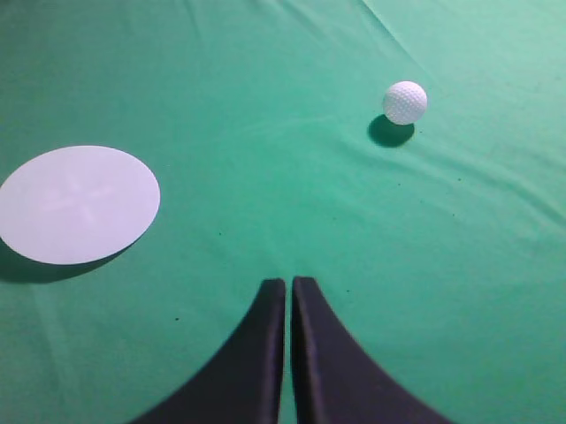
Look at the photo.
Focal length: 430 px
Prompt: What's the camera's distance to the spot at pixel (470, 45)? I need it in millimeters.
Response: Approx. 511 mm.

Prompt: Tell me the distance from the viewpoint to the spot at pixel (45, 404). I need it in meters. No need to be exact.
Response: Approx. 0.25 m.

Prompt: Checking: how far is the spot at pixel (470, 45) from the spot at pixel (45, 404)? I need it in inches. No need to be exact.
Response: Approx. 21 in.

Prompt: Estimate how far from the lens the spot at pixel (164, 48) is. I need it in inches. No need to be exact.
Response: Approx. 20 in.

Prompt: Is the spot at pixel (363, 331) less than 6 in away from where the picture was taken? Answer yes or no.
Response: No.

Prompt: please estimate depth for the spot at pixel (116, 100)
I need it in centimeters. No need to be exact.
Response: Approx. 43 cm.

